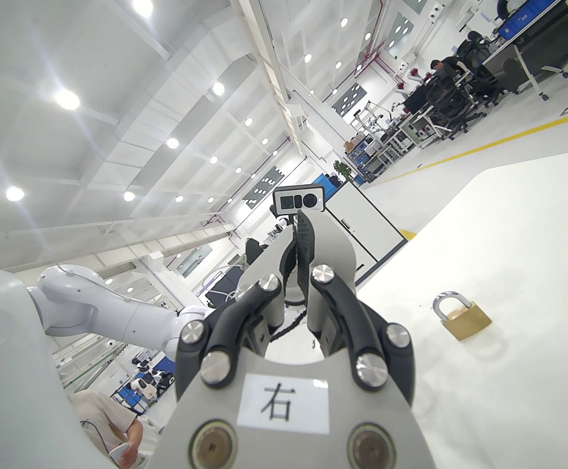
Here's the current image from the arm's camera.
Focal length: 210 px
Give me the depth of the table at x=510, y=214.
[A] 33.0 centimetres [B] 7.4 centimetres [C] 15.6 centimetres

A

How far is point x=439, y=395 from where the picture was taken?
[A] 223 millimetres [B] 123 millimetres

A

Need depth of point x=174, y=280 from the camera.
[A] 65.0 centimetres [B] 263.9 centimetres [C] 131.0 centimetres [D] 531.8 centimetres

D

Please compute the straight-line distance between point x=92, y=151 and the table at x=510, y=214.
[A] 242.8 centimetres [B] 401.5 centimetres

B

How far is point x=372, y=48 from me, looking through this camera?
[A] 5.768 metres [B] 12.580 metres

A

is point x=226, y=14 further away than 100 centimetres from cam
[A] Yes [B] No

A

